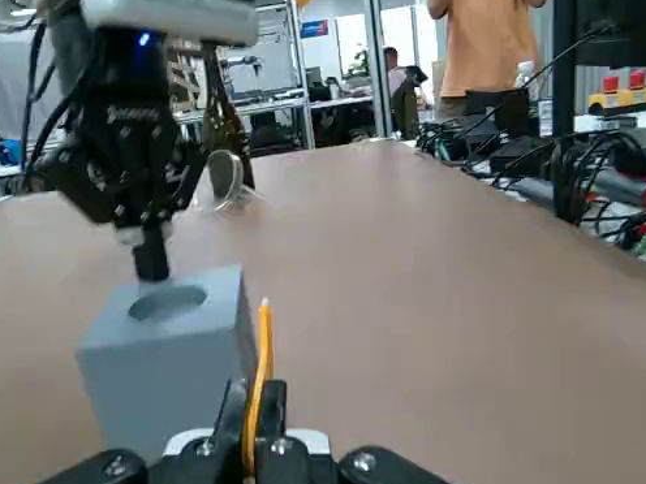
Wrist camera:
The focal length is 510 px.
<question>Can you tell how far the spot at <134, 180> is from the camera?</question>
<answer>32.5 centimeters, roughly.</answer>
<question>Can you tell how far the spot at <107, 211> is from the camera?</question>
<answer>31.6 centimeters, roughly.</answer>
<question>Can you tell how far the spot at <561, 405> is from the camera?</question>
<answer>30.5 centimeters, roughly.</answer>
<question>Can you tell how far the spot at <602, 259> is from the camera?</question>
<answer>48.7 centimeters, roughly.</answer>
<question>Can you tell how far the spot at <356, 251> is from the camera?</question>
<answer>59.0 centimeters, roughly.</answer>
